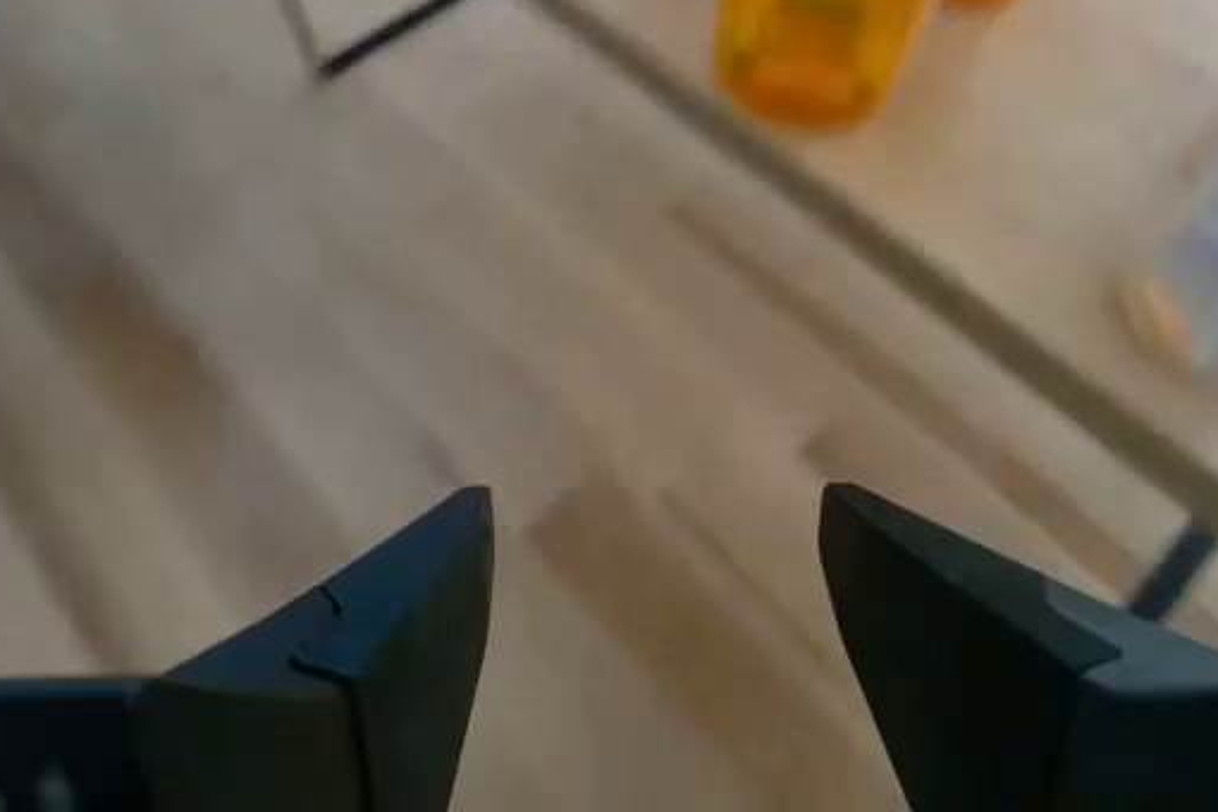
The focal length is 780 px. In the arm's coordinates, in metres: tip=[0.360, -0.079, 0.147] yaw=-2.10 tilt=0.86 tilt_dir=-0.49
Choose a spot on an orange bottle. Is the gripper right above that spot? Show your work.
Orange bottle: at (820, 39)
Where the gripper would land: (652, 678)
Gap right in the picture ≈ 0.035 m
Gap up in the picture ≈ 0.095 m
Picture right, in the arm's axes = (cos(yaw), sin(yaw)) = (cos(-2.10), sin(-2.10)) = (-0.505, -0.863)
Picture up, in the arm's axes = (-sin(yaw), cos(yaw)) = (0.863, -0.505)
Move = gap right × picture right + gap up × picture up = 0.035 × (-0.505, -0.863) + 0.095 × (0.863, -0.505) = (0.064, -0.078) m
New position = tip + move = (0.360, -0.079) + (0.064, -0.078) = (0.424, -0.157) m
Distance to move = √(0.064² + (-0.078)²) = 0.101 m
Lined up (within 0.02 m)? 0.101 ≥ 0.02, so no
